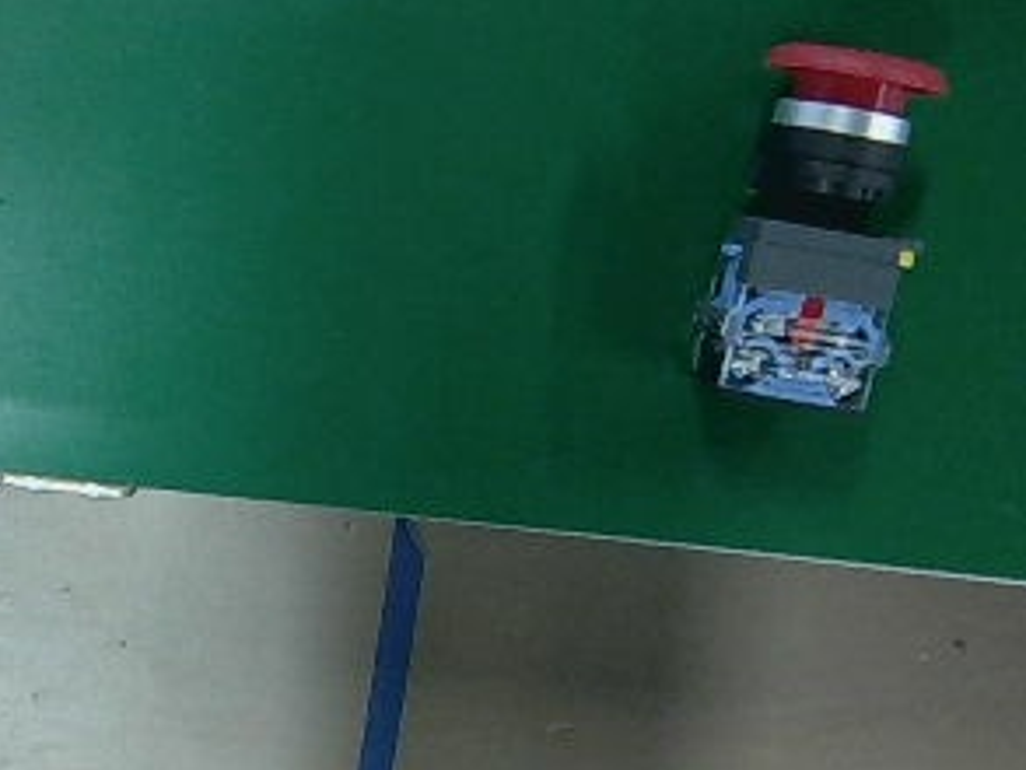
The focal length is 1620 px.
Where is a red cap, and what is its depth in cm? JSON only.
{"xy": [831, 75], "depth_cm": 36.1}
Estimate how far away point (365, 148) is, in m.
0.379
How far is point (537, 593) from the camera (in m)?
0.465
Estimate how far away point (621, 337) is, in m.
0.384
